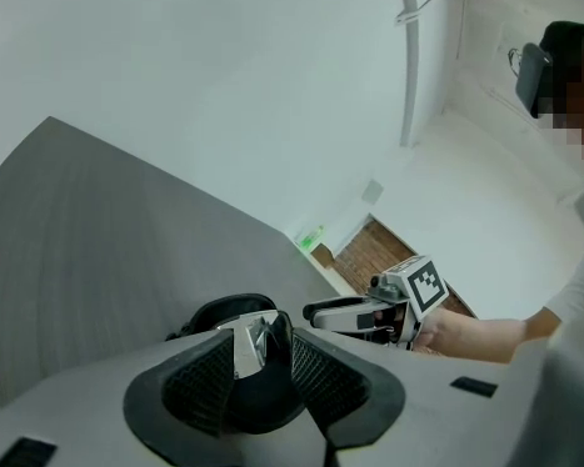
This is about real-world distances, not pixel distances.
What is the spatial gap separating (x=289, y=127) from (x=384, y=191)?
4.317ft

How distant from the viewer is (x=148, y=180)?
0.308m

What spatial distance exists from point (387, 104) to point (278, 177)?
797 millimetres

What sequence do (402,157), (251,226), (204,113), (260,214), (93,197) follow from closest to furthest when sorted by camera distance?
1. (93,197)
2. (204,113)
3. (251,226)
4. (260,214)
5. (402,157)

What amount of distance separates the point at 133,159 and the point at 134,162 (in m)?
0.022

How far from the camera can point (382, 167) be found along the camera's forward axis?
60.86 inches

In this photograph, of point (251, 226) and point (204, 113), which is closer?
point (204, 113)

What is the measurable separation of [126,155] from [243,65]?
352 millimetres

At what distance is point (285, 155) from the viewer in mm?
703

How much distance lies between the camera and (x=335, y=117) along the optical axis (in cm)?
74.1

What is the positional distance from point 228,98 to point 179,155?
196mm

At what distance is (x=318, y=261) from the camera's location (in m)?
1.292

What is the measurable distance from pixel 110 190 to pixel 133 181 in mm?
75

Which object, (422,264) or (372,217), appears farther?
(372,217)

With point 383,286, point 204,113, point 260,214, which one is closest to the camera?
point 383,286

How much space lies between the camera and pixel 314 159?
0.842 meters

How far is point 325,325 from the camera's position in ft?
0.714

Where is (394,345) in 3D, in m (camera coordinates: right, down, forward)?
(0.138, 0.143, 0.216)

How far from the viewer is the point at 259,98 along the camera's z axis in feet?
1.521

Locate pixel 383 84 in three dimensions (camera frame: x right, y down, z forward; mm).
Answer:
(477, -735, 776)

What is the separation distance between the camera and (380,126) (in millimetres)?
1048

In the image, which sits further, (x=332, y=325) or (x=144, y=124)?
(x=144, y=124)

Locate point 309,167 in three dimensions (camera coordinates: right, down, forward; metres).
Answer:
(0.086, -0.306, 0.862)
